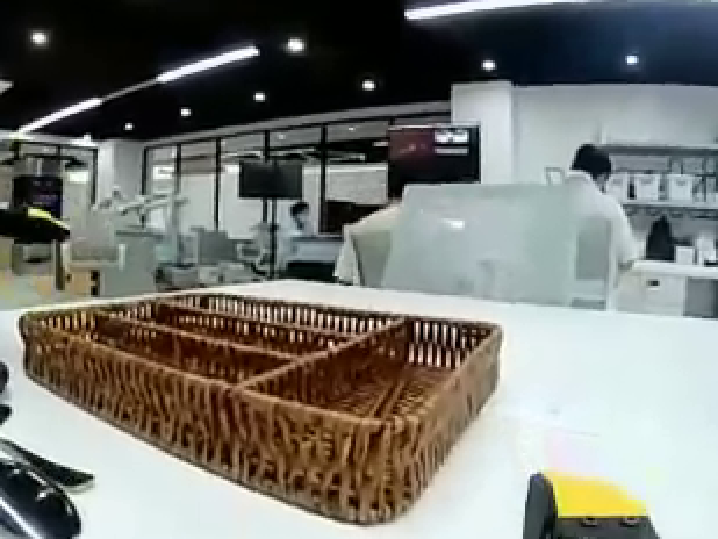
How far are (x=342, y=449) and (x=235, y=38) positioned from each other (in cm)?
465.7

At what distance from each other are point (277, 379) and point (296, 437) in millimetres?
62

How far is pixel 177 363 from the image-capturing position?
1.214ft

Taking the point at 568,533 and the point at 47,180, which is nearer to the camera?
the point at 568,533

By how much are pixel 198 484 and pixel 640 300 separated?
258.5 centimetres

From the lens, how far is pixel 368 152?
5575 millimetres

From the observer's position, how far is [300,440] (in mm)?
220

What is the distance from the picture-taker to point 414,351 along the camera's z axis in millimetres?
457

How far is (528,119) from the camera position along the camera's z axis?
4802mm

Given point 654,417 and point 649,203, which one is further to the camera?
point 649,203

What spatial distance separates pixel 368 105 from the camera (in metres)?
5.537

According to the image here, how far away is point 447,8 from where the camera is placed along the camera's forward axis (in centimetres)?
360.9

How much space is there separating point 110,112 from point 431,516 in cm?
587.9

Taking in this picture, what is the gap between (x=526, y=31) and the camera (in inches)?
157.43

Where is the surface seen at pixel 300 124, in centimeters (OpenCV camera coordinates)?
(-64.2, -171.0, 557.5)

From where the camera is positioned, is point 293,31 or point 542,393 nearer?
point 542,393

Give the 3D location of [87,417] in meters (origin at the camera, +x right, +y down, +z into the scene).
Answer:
(-0.192, 0.111, 0.305)

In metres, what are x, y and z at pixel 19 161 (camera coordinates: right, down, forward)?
(-3.807, -1.266, 4.519)

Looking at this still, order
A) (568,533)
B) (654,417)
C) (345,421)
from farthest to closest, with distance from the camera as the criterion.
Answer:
(654,417)
(345,421)
(568,533)

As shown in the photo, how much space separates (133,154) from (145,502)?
5756 mm

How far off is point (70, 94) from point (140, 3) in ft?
6.666

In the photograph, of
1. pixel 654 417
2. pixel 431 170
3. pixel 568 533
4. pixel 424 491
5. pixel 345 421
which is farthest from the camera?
pixel 431 170

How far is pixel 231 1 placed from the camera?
3.500 m
